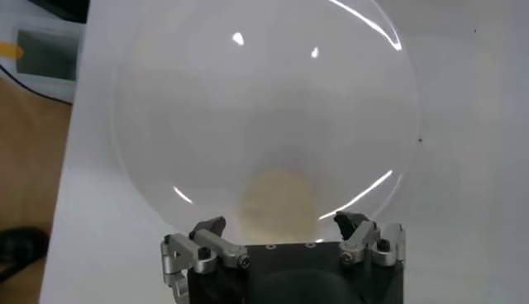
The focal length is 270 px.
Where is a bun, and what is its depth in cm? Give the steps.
Location: (279, 194)
Opposite edges: (240, 208), (317, 204)
Size in the image = √((317 − 240)² + (208 − 204)²) = 77 px
Real size ≈ 8.3 cm
Depth = focal length × real size ÷ size in the image = 270 × 8.3 ÷ 77 = 29.1 cm
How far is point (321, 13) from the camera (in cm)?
30.2
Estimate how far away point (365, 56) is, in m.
0.31
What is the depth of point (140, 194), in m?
0.27
